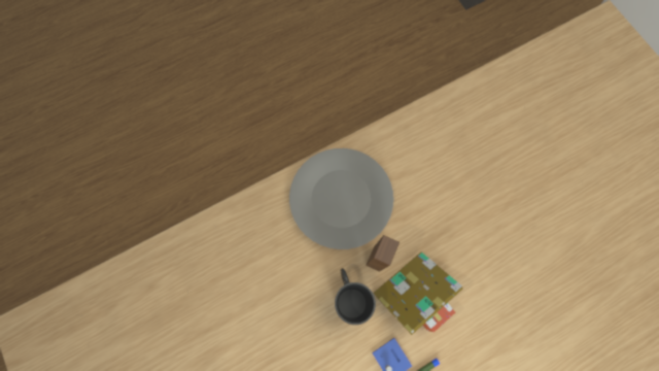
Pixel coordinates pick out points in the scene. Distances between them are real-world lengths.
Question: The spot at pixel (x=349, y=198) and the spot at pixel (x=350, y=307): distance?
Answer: 26.0 centimeters.

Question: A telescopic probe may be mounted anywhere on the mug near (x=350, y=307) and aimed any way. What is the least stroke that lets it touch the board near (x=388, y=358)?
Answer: 7.8 centimeters.

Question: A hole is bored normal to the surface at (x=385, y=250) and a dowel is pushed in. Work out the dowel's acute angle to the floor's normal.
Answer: 0 degrees.

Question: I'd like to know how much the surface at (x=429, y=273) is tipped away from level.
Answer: 35 degrees.

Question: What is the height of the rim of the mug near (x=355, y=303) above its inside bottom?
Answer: 10.2 centimeters.

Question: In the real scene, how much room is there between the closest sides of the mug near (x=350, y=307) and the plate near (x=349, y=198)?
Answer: 5.6 centimeters.

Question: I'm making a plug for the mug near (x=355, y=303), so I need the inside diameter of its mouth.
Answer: 7.8 centimeters.

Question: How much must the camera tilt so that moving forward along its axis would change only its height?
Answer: 16 degrees.

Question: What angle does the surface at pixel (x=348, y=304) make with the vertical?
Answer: 90 degrees.

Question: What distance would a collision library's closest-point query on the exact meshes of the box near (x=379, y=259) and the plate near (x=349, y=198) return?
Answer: 1.3 centimeters.

